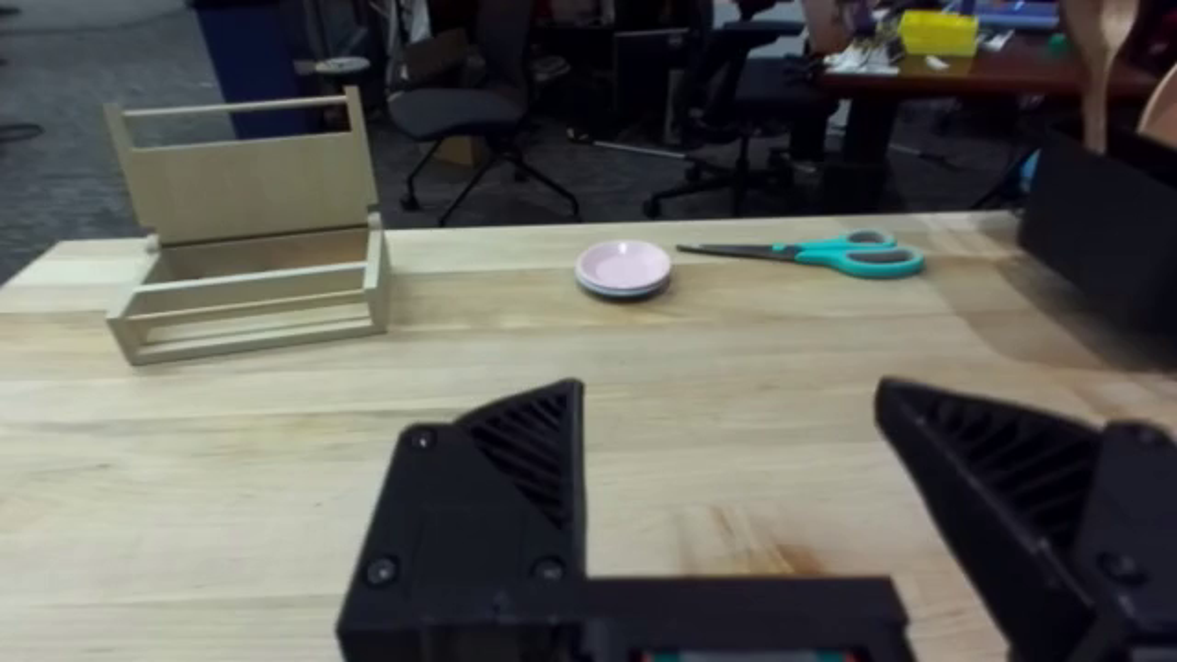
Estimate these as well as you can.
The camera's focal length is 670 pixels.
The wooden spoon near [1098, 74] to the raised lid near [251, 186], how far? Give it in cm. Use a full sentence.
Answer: The wooden spoon near [1098, 74] and the raised lid near [251, 186] sit about 63.3 centimetres from each other.
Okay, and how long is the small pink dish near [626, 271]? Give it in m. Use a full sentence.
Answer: Based on the photo, the length of the small pink dish near [626, 271] is estimated at 0.079 metres.
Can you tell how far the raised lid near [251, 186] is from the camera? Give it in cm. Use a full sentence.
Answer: The raised lid near [251, 186] sits 55.3 centimetres from the camera.
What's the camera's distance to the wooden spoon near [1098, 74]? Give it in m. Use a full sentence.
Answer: The depth of the wooden spoon near [1098, 74] is 0.452 metres.
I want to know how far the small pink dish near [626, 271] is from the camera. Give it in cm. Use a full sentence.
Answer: Looking through the camera, the small pink dish near [626, 271] is about 57.0 centimetres away.
